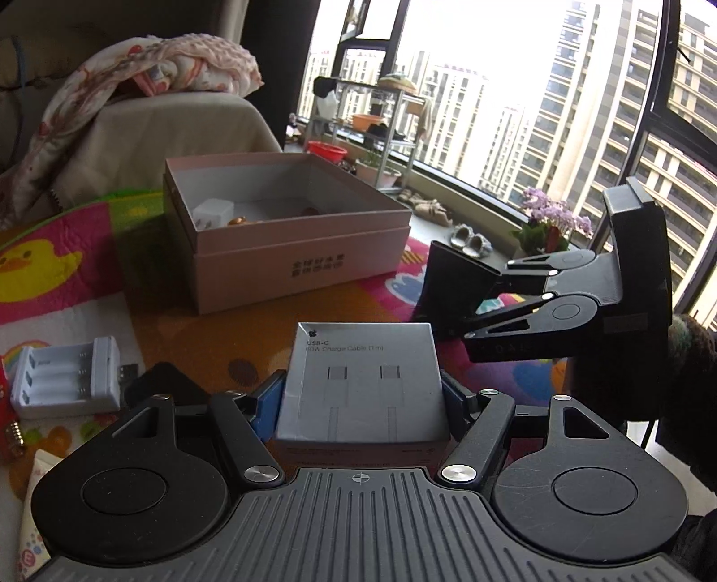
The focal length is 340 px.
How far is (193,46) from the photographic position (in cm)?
34.6

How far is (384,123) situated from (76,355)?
234.7cm

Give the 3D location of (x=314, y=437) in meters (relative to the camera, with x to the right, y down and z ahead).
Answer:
(-0.016, 0.049, 0.109)

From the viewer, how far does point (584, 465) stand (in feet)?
0.18

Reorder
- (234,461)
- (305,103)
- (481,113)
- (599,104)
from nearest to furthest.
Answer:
(234,461) < (599,104) < (481,113) < (305,103)

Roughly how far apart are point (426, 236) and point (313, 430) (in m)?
1.84

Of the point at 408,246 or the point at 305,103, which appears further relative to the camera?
the point at 305,103

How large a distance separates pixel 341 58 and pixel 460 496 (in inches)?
134.71

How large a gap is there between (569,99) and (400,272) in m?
2.14

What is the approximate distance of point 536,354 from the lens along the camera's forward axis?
168mm

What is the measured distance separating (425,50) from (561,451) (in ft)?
9.28

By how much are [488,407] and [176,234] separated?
27.7cm

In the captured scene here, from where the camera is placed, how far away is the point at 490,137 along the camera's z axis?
203.2 centimetres

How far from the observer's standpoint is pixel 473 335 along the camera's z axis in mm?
193

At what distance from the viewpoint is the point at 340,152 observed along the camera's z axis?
254.8 centimetres

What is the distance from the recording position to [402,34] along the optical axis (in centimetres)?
207.1

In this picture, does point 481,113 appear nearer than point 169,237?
No

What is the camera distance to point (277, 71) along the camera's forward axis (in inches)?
34.06

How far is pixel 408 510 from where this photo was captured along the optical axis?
0.05 meters

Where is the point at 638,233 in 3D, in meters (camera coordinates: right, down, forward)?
(0.142, -0.032, 0.124)

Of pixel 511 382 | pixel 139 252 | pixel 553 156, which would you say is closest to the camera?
pixel 511 382

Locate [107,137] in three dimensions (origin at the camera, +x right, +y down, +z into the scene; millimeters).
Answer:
(-326, -206, 307)
